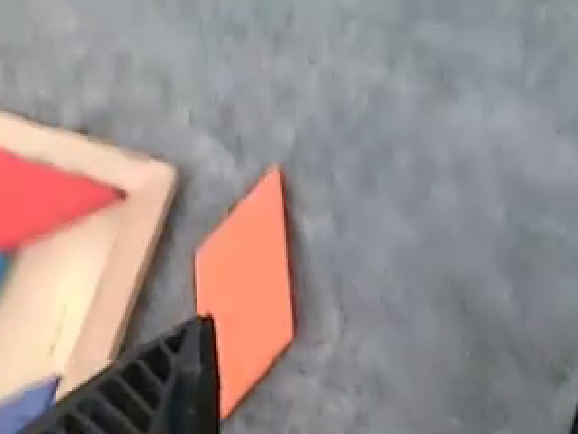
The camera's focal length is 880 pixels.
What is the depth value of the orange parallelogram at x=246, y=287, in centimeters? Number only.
24.4

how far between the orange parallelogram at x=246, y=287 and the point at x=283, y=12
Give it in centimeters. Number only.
8.5

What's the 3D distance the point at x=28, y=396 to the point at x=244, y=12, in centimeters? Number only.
12.7

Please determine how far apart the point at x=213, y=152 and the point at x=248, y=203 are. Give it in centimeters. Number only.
1.9

